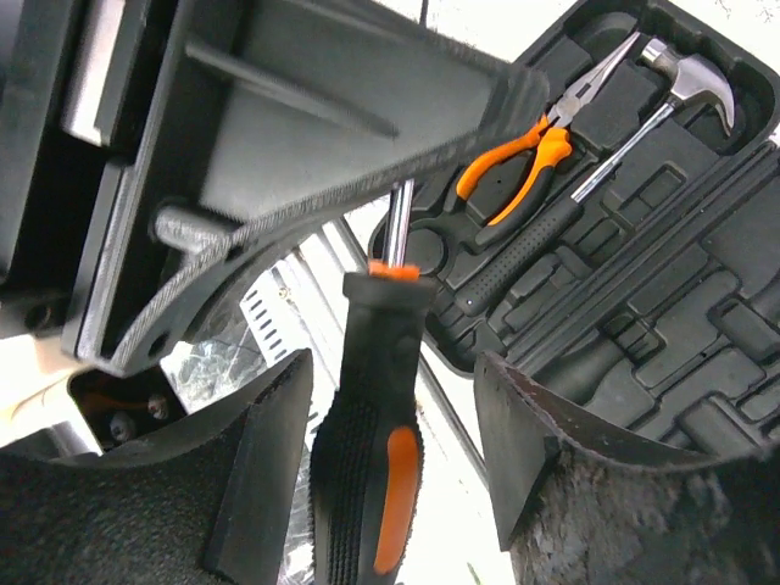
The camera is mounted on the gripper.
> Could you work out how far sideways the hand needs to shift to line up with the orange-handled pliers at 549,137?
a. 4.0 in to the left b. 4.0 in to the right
b
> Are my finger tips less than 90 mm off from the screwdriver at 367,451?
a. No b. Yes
b
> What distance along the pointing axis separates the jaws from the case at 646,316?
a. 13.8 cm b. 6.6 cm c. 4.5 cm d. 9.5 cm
d
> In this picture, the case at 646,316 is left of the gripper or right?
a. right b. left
a
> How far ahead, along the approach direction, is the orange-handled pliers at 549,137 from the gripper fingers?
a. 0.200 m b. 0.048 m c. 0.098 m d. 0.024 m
a
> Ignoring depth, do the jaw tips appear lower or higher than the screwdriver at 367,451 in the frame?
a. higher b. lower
a
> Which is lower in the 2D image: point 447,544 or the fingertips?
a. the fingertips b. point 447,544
b
